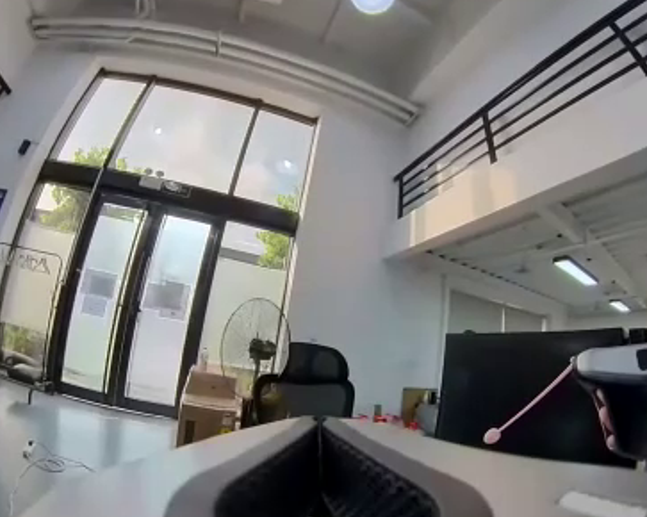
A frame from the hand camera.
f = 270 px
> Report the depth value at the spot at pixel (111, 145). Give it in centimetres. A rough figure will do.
288
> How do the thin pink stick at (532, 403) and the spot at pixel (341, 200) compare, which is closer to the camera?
thin pink stick at (532, 403)
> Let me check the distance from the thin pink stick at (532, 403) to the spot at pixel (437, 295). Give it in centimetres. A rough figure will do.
379
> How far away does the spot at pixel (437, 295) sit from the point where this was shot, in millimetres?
3840
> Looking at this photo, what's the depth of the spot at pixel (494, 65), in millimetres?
2637
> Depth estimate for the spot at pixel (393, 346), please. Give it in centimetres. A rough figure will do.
337
